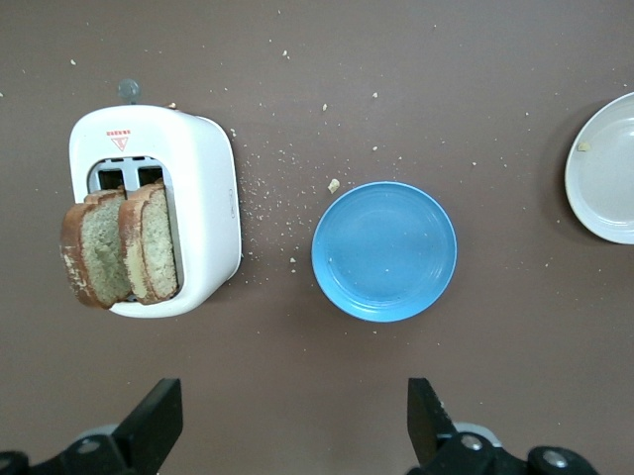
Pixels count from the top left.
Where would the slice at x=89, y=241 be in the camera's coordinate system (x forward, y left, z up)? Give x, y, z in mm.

(339, 205, 0)

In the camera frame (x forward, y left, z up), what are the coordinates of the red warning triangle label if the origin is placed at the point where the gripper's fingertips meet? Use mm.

(207, 185, 161)

